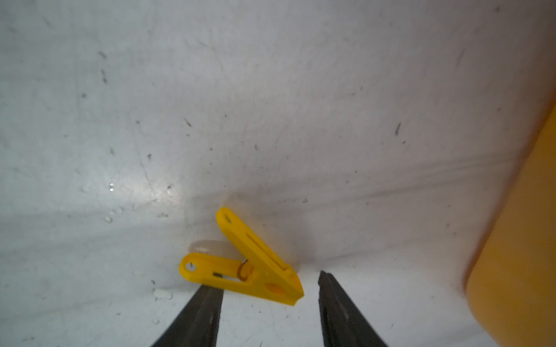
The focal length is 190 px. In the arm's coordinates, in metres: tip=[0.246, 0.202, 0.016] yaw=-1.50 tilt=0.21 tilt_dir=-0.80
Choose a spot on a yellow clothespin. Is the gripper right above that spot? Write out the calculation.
Yellow clothespin: at (240, 264)
Spot straight below the gripper: (273, 284)
Gap right in the picture ~ -0.015 m
Gap up in the picture ~ 0.013 m
Picture right, in the arm's axes = (cos(yaw), sin(yaw)) = (cos(-1.50), sin(-1.50)) = (0.071, -0.997)
Picture up, in the arm's axes = (-sin(yaw), cos(yaw)) = (0.997, 0.071)
Move = gap right * picture right + gap up * picture up = -0.015 * (0.071, -0.997) + 0.013 * (0.997, 0.071) = (0.012, 0.016) m
Target = tip + move = (0.246, 0.202) + (0.012, 0.016) = (0.258, 0.218) m
Length of the move = sqrt(0.012**2 + 0.016**2) = 0.02000 m
Lined up (within 0.02 m)? 0.02000 >= 0.02, so no
